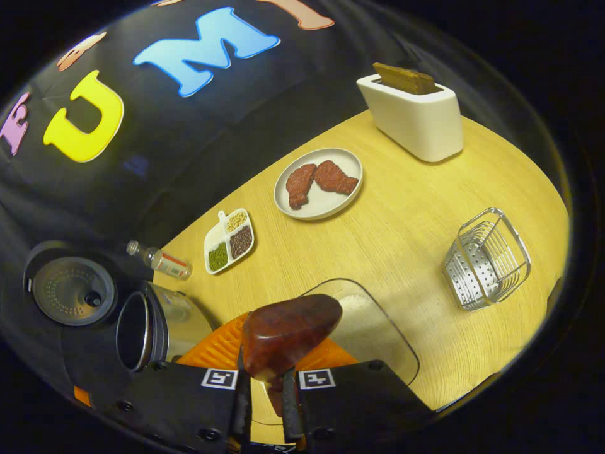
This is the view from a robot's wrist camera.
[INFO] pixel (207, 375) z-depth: 2 inches
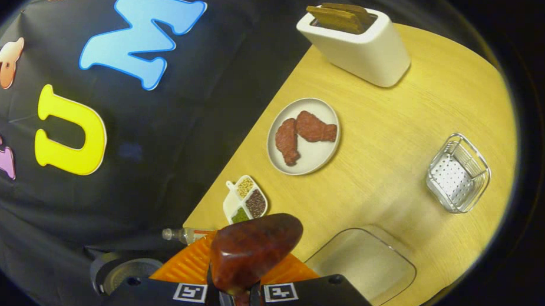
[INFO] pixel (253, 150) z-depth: 23 inches
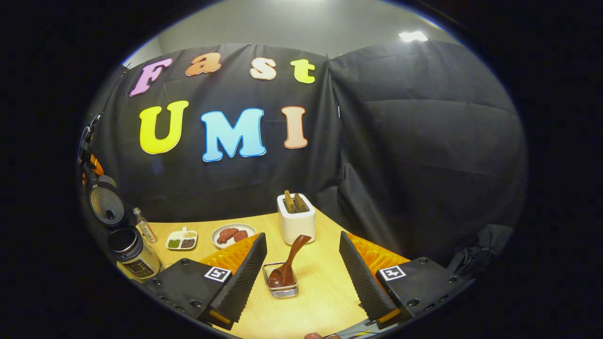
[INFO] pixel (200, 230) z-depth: 22 inches
